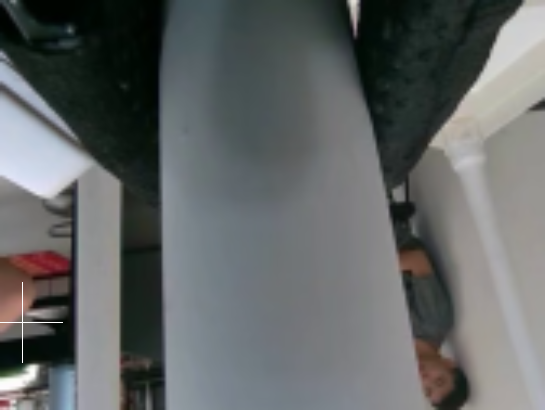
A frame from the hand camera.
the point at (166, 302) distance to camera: 0.062 metres
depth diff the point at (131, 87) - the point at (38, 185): -0.026 metres
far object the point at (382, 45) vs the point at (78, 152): the point at (78, 152)
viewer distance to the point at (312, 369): 0.052 metres
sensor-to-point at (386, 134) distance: 0.068 metres
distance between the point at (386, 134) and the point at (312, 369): 0.034 metres
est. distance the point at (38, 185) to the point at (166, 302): 0.043 metres
